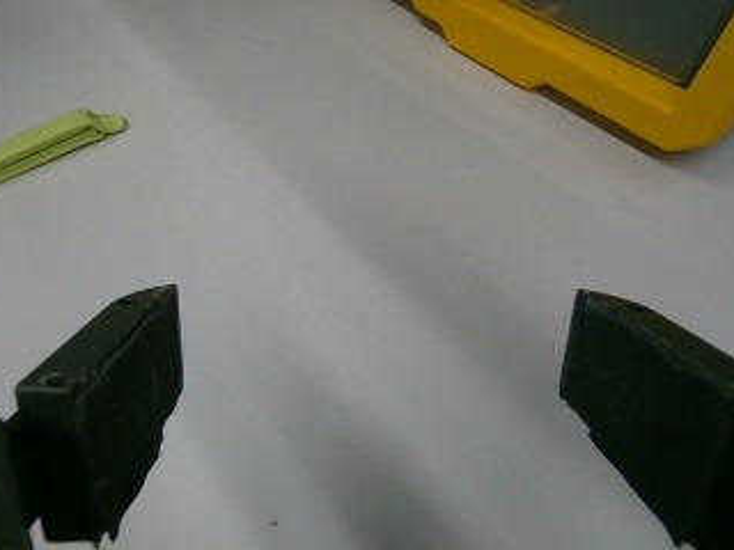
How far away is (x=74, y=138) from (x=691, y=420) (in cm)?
24.3

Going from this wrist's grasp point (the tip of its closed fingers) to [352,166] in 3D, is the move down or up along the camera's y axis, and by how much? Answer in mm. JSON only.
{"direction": "up", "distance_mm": 53}

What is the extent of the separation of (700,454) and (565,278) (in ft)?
0.38

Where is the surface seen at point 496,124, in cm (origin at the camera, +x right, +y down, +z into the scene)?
(5.7, -6.7, 22.7)

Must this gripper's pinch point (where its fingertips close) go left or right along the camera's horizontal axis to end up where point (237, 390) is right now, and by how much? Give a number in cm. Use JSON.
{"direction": "left", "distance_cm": 4.1}

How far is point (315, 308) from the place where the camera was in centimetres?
17.6

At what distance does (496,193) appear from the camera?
20.5 centimetres

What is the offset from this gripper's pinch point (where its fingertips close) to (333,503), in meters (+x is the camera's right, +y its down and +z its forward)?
(-0.008, 0.059, 0.029)

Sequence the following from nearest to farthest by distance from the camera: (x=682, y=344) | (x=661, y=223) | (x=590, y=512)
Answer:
(x=682, y=344), (x=590, y=512), (x=661, y=223)

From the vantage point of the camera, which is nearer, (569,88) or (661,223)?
(661,223)

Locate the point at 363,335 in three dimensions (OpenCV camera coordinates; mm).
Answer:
(-2, 21, 171)

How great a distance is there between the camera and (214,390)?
160 millimetres

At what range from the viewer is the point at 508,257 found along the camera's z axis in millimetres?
188

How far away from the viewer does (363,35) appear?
26.7 cm

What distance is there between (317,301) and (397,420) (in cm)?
5.0

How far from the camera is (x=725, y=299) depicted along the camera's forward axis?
0.18 m

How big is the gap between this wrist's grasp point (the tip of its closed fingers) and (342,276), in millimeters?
72

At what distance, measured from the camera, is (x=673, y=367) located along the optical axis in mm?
75

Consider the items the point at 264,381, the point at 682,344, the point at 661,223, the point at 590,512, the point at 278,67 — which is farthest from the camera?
the point at 278,67

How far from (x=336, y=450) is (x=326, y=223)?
8.8cm

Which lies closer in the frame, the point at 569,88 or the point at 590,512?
the point at 590,512

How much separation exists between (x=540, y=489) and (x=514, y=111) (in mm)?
162

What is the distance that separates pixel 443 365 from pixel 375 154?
0.328ft

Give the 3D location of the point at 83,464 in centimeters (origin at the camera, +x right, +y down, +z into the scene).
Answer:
(-3.5, 2.3, 5.8)

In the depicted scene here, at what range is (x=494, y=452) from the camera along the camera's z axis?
0.491ft

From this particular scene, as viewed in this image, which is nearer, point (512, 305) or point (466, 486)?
point (466, 486)

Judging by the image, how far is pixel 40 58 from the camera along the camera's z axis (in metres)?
0.27
